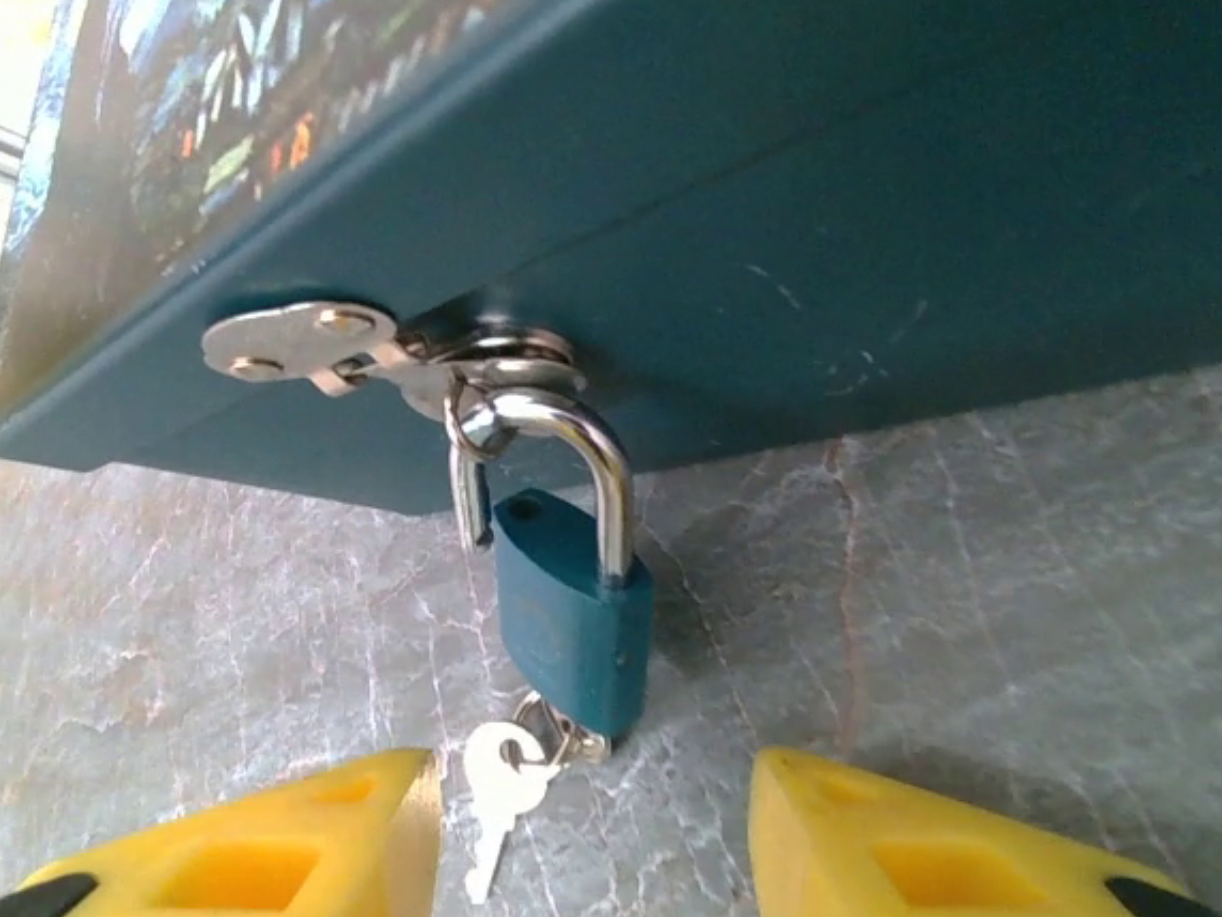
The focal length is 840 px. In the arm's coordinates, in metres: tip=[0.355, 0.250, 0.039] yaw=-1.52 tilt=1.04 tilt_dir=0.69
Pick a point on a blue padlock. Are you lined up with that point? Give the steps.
Blue padlock: pixel (577, 597)
Spot straight below the gripper: (720, 781)
Offset right in the image ≈ -0.001 m
Offset up in the image ≈ 0.021 m
Image right, in the arm's axes = (cos(yaw), sin(yaw)) = (cos(-1.52), sin(-1.52)) = (0.051, -0.999)
Image up, in the arm's axes = (-sin(yaw), cos(yaw)) = (0.999, 0.051)
Move = offset right × image right + offset up × image up = -0.001 × (0.051, -0.999) + 0.021 × (0.999, 0.051) = (0.021, 0.002) m
Target = tip + move = (0.355, 0.250) + (0.021, 0.002) = (0.376, 0.252) m
Distance to move = √(0.021² + 0.002²) = 0.021 m
Lined up (within 0.02 m)? 0.021 ≥ 0.02, so no
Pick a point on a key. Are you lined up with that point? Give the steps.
Key: pixel (507, 791)
Spot straight below the gripper: (720, 781)
Offset right in the image ≈ -0.042 m
Offset up in the image ≈ -0.003 m
Image right, in the arm's axes = (cos(yaw), sin(yaw)) = (cos(-1.52), sin(-1.52)) = (0.051, -0.999)
Image up, in the arm's axes = (-sin(yaw), cos(yaw)) = (0.999, 0.051)
Move = offset right × image right + offset up × image up = -0.042 × (0.051, -0.999) + (-0.003) × (0.999, 0.051) = (-0.005, 0.042) m
Target = tip + move = (0.355, 0.250) + (-0.005, 0.042) = (0.350, 0.292) m
Distance to move = √((-0.005)² + 0.042²) = 0.042 m
Lined up (within 0.02 m)? 0.042 ≥ 0.02, so no
